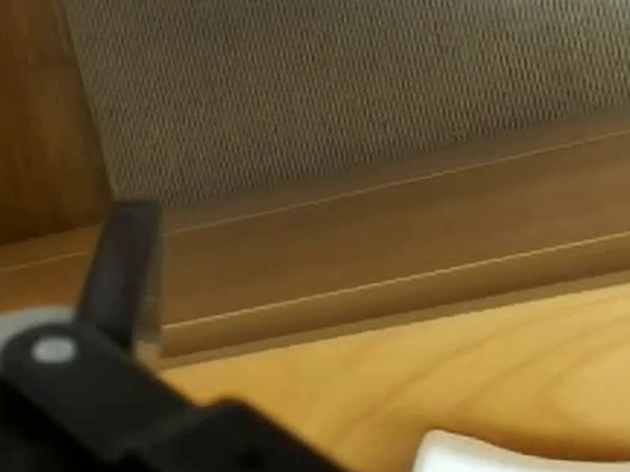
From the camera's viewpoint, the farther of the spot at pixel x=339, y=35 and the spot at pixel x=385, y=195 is the spot at pixel x=339, y=35.
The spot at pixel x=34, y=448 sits 112 millimeters from the camera.
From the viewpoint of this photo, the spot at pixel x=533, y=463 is 526 millimeters away.
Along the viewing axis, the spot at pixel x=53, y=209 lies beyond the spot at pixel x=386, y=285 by 801 millimeters.
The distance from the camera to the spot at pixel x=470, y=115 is 1283 millimeters.
